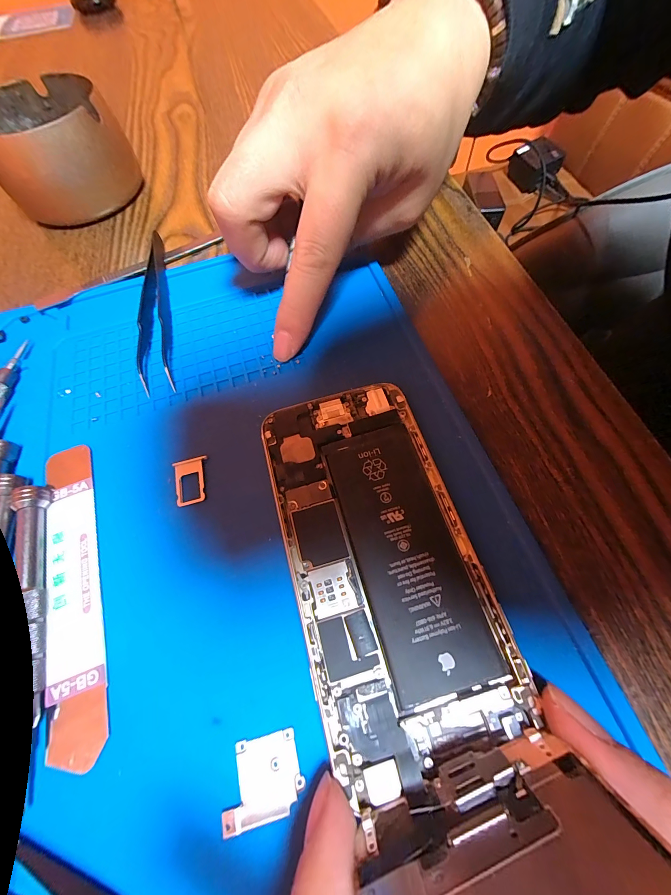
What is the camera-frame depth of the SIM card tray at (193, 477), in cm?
13.8
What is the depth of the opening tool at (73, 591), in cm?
12.4
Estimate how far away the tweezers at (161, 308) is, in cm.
18.3
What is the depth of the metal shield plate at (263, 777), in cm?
9.6
